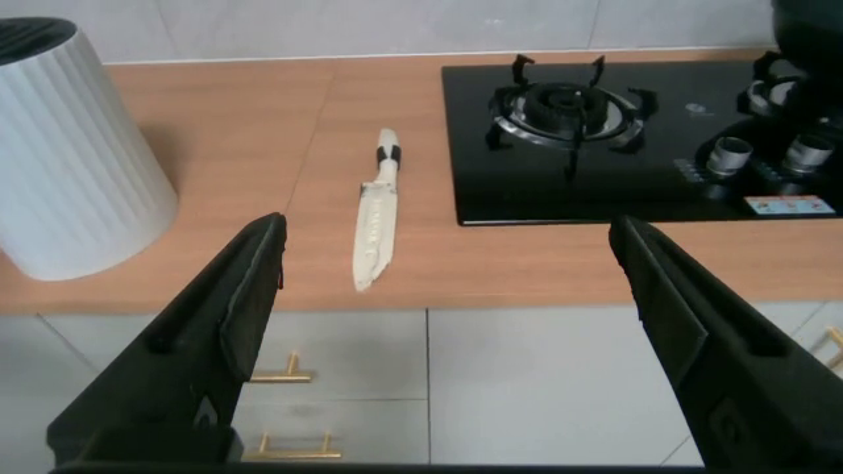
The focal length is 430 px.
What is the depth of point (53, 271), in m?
0.43
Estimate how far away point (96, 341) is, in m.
0.50
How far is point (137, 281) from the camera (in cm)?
43.4
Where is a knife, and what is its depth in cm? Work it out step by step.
Location: (378, 191)
Edge pixels: (359, 208), (396, 212)
Span in the image = sqrt((396 - 359)**2 + (212 - 208)**2) = 37 px
Physical span ~ 4.3 cm
Distance = focal length * physical span / span in the image = 430 * 4.3 / 37 = 50.0 cm
